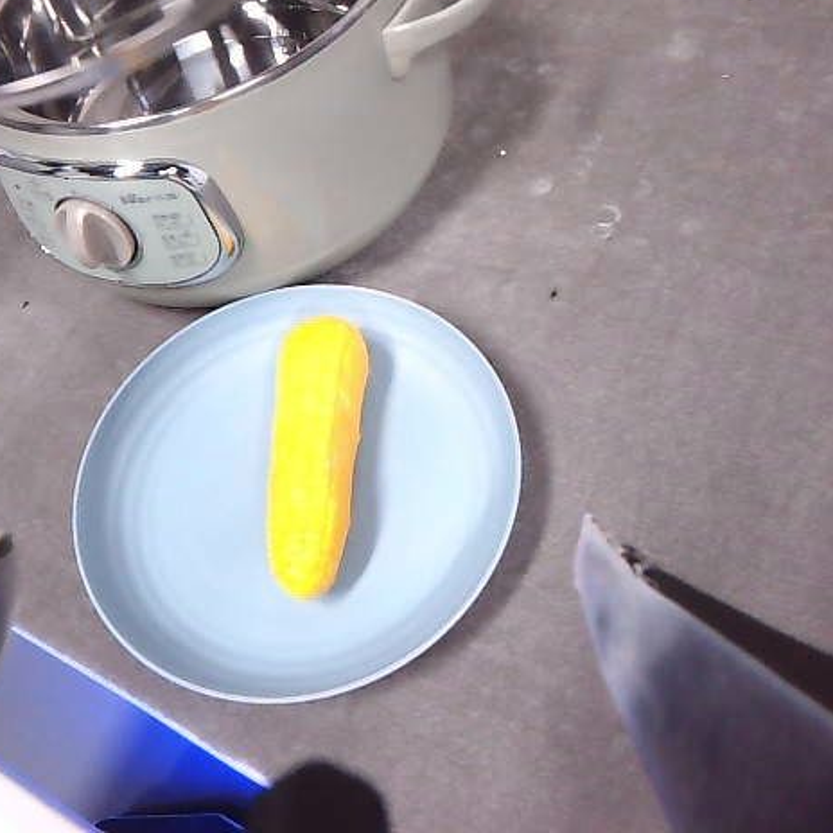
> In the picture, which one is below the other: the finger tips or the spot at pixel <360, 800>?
The spot at pixel <360, 800>.
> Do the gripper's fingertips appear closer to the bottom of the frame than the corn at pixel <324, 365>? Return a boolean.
True.
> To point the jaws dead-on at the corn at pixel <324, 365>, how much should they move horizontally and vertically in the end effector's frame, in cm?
Right: 0.9 cm; down: 4.5 cm.
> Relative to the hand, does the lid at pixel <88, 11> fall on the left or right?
Left.
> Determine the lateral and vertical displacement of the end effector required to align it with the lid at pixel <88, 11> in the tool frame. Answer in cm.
Left: 12.5 cm; up: 11.2 cm.
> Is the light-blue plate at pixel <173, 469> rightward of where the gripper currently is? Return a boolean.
False
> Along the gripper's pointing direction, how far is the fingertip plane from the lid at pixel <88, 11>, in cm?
Around 41.0 cm.
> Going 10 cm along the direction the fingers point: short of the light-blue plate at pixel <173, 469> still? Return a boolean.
True
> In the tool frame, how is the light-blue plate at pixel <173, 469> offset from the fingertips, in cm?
Left: 6.4 cm; down: 10.3 cm; forward: 24.2 cm.
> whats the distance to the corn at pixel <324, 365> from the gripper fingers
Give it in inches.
Around 9.2 in.
